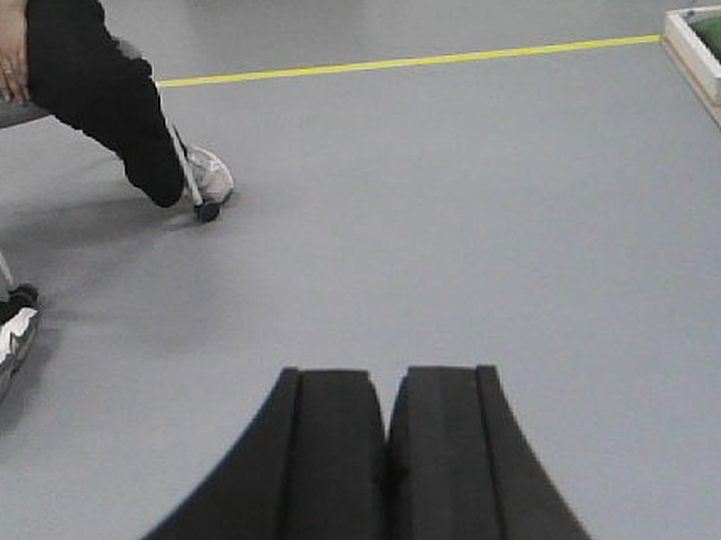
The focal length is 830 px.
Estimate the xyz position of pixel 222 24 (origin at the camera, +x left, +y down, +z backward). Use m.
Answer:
(0.542, -0.961, -3.239)

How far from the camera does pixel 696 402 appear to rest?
4.251 ft

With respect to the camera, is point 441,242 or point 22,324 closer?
point 22,324

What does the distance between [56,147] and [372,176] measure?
1.003 metres

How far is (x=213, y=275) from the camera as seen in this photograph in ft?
5.848

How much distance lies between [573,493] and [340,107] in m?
1.517

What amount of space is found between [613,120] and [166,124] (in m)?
1.123

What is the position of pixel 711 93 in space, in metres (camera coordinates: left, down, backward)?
(-0.899, -0.452, -2.098)

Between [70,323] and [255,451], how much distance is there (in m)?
1.691

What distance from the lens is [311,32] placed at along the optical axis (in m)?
3.018

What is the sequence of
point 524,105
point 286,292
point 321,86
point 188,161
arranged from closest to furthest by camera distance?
point 286,292, point 188,161, point 524,105, point 321,86

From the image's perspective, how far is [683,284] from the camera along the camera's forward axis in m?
1.540

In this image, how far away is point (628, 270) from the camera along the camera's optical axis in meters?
1.592

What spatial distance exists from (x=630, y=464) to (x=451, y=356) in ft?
1.154

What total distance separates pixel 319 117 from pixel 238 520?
2.340 metres

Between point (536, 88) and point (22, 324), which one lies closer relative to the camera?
point (22, 324)

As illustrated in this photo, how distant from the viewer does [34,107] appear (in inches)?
62.57

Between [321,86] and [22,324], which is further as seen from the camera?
[321,86]

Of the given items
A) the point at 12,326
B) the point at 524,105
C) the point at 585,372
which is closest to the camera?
the point at 585,372

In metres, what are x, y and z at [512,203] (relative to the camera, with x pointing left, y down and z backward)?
(-0.339, -0.149, -1.854)

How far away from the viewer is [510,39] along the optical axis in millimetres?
2704

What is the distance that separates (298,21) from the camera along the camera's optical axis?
10.350ft

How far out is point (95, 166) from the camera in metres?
2.318
